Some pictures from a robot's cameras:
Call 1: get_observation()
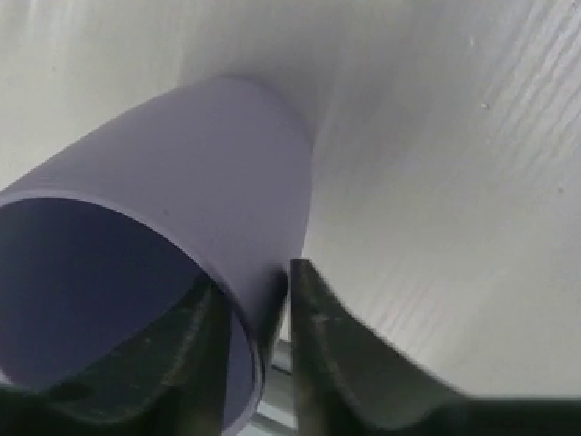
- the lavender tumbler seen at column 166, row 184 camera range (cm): 12.7
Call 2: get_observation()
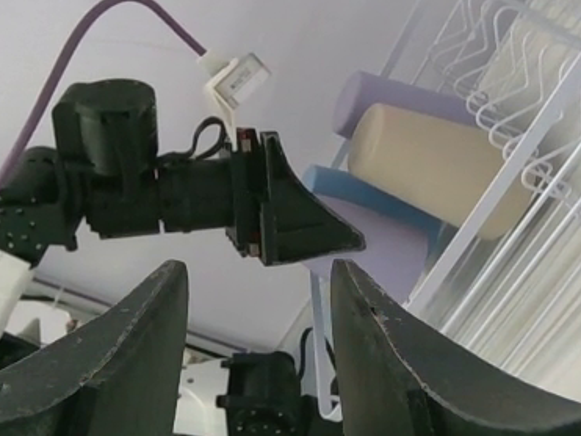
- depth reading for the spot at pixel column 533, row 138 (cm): 34.0
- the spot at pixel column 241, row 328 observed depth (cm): 99.1
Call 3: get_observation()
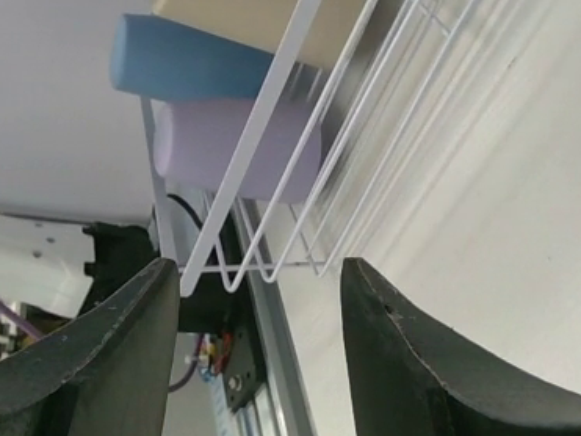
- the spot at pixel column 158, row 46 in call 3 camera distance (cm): 46.1
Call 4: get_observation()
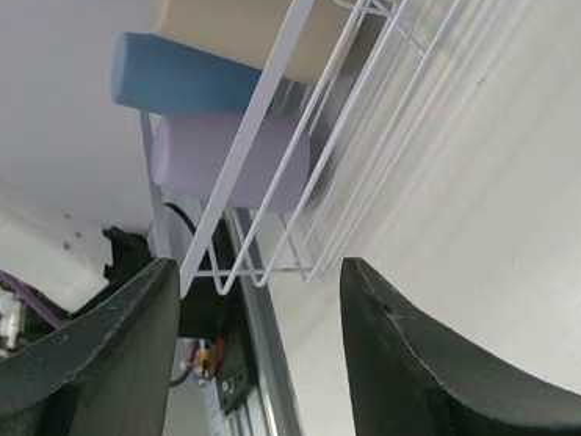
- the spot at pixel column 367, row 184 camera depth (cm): 42.5
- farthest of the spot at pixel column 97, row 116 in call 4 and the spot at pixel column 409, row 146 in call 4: spot at pixel column 97, row 116 in call 4
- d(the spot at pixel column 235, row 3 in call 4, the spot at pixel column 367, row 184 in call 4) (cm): 14.9
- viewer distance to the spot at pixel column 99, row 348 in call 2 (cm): 9.0
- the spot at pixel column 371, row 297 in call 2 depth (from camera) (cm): 11.6
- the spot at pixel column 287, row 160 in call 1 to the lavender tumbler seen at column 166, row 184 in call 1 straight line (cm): 5.9
